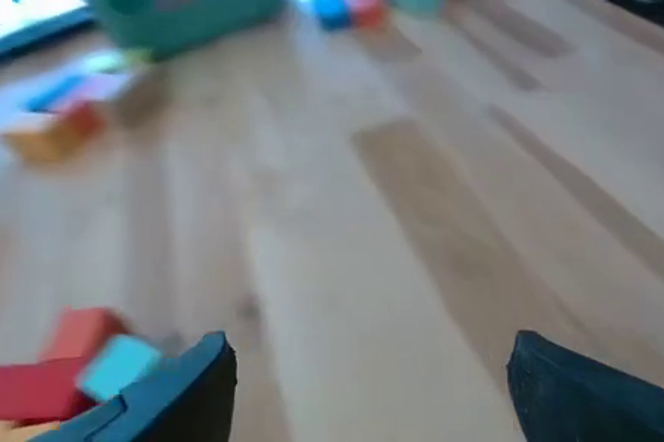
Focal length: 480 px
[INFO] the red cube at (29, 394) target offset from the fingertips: 150 mm left, 75 mm down and 94 mm forward.
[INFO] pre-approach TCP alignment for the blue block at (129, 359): 102 mm left and 58 mm down.
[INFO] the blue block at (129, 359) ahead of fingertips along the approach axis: 98 mm.
